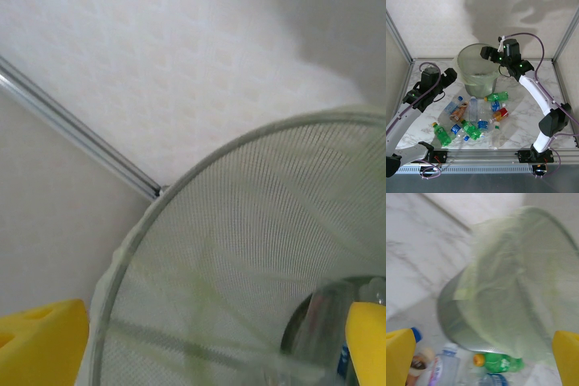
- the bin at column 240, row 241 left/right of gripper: Right
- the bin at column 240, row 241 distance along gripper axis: 20 centimeters
